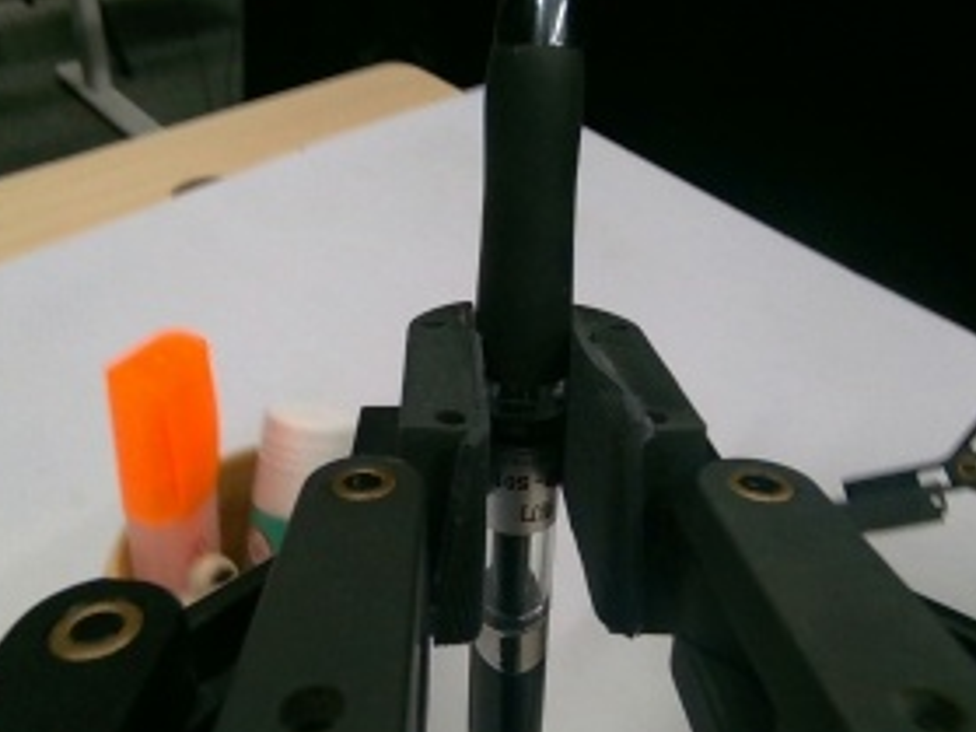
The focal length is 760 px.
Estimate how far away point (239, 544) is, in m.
0.217
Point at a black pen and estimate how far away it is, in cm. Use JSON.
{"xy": [526, 243], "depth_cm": 9.7}
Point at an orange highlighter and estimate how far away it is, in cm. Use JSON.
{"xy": [162, 425], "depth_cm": 16.1}
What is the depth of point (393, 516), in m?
0.071
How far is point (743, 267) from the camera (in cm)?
45.6
